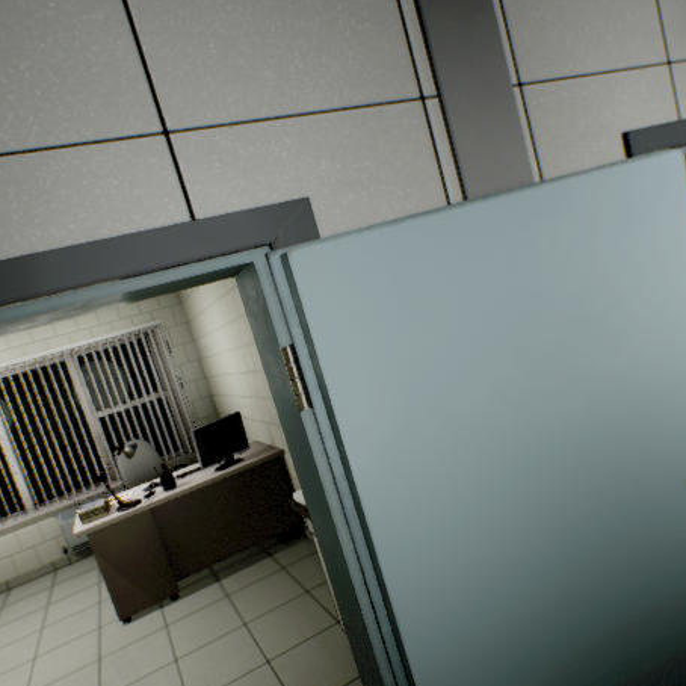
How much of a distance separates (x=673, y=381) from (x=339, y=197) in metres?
1.29

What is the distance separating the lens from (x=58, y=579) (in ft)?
15.6

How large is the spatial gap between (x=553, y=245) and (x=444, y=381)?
557 mm

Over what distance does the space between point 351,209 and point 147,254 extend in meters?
0.61

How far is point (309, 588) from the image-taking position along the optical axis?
341 cm

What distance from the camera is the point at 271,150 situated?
53.9 inches

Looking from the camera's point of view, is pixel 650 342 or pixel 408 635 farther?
pixel 650 342

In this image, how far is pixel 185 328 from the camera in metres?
6.05

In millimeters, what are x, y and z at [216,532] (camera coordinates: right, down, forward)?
(-1094, 1644, 3931)

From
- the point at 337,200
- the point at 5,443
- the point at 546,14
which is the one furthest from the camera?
the point at 5,443

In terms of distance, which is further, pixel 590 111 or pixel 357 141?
pixel 590 111

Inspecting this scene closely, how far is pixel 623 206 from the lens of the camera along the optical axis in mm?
1709

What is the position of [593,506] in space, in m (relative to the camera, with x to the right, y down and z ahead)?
(0.79, 0.54, 1.61)

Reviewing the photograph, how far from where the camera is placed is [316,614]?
121 inches

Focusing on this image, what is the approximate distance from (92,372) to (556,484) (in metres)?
5.54

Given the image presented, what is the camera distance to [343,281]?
1.31 meters

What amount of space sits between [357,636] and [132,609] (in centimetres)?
295

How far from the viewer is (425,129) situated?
1619 mm

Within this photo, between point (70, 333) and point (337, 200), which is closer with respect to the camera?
point (337, 200)

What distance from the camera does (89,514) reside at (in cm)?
351

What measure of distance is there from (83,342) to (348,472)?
5.07 meters

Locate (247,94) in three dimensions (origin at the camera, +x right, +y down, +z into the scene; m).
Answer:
(-0.26, -0.66, 1.35)

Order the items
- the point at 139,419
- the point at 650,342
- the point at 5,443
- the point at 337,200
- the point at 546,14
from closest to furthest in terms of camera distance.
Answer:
1. the point at 337,200
2. the point at 650,342
3. the point at 546,14
4. the point at 5,443
5. the point at 139,419
